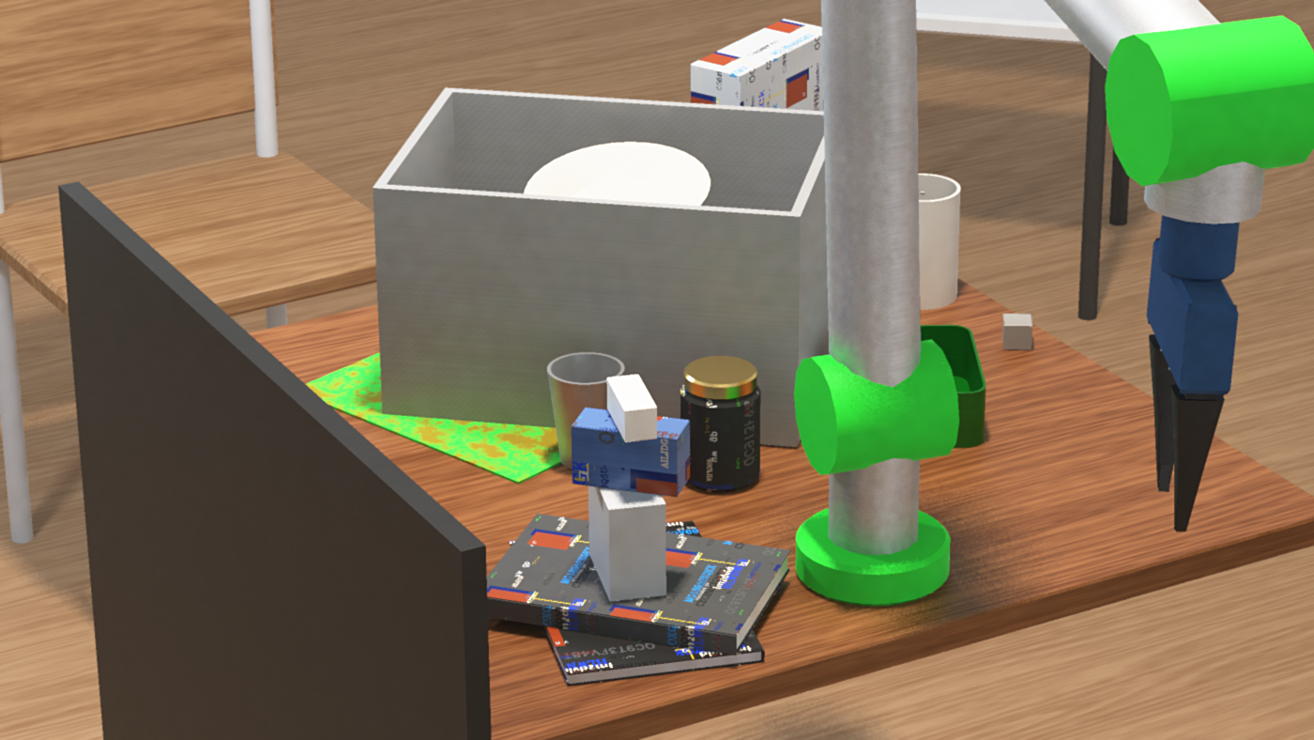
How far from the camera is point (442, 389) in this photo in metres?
3.189

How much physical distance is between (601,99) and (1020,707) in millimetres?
1218

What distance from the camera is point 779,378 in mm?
3120

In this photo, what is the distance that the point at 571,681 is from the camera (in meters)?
2.764

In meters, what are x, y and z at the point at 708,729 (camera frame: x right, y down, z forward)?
(0.060, 0.423, 4.184)

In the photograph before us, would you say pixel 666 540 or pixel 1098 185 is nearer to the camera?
pixel 666 540

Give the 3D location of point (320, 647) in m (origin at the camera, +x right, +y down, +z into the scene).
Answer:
(-0.273, 0.225, 2.883)

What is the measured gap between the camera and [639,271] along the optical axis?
3103 millimetres

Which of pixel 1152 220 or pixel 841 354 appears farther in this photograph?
pixel 1152 220

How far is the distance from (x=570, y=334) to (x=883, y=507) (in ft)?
1.322

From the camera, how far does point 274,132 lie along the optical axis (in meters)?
4.611

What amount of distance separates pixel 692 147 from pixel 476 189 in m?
0.217

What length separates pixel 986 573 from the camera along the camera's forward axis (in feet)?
9.613

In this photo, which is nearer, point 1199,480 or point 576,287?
point 1199,480

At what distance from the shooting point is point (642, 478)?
281.1 cm

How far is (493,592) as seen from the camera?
111.95 inches

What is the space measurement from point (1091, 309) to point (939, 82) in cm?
104.9
